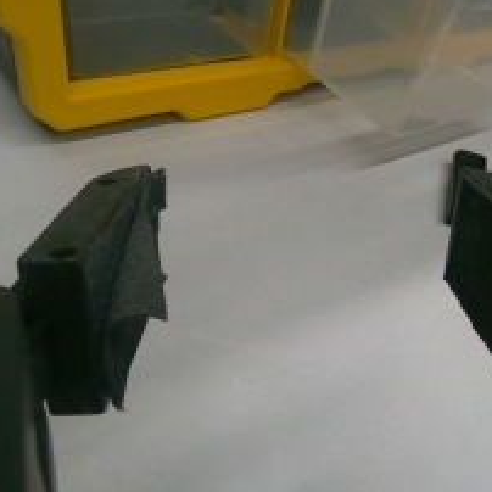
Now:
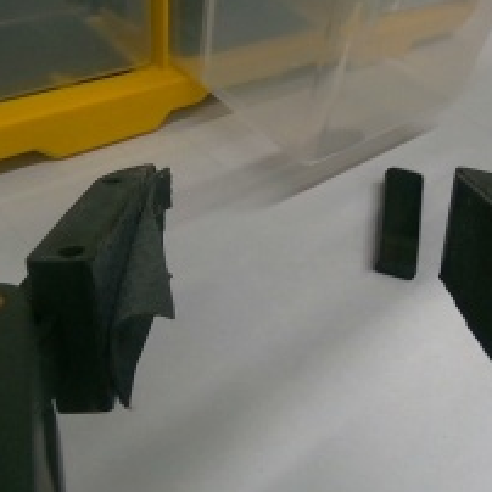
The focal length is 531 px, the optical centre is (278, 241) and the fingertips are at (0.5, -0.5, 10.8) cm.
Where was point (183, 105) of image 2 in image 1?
[288, 90]
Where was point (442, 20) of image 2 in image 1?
out of view
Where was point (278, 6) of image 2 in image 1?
[367, 20]
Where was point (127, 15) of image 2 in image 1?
[248, 15]
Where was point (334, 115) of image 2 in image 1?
[418, 105]
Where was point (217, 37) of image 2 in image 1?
[326, 34]
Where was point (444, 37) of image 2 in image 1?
out of view
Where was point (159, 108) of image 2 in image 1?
[268, 90]
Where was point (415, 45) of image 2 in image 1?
[480, 59]
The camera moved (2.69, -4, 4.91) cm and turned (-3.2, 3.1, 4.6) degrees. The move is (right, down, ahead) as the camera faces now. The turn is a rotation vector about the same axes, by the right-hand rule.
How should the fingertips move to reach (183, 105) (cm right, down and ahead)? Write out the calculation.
Match in image 1: (288, 90)
Lens distortion: small
Without the rotation = (288, 90) rotated by (3.2, -3.1, -4.6) degrees = (246, 58)
Parallax in x = 246 - 183 = 63 px
Pixels from centre = 246 - 278 = -32 px
Depth = (focal length * move right - pixels from centre * move ahead) / parallax = (531 * 2.69 - (-32) * 4.91) / 63 = (1428.39 - (-157.12)) / 63 = 1585.51 / 63 = 25.2 cm
Right of the camera = (x - centre x) * depth / focal length = (183 - 278) * 25.2 / 531 = -4.5 cm
Down from the camera = (y - centre y) * depth / focal length = (105 - 241) * 25.2 / 531 = -6.5 cm
Offset = (right, down, depth) - fingertips = (-4.5, -6.5, 25.2) - (0.5, -0.5, 10.8) = (-5.0, -6.0, 14.4) cm
Between the fingers? no
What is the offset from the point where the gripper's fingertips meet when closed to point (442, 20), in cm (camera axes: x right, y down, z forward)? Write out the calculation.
Match in image 1: out of view, so can't triangulate
Estimated depth: about 20.8 cm
Right of the camera = (x - centre x) * depth / focal length = (442 - 278) * 20.8 / 531 = 6.4 cm
Down from the camera = (y - centre y) * depth / focal length = (20 - 241) * 20.8 / 531 = -8.7 cm
Offset = (right, down, depth) - fingertips = (6.4, -8.7, 20.8) - (0.5, -0.5, 10.8) = (5.9, -8.2, 10.0) cm
Between the fingers? no
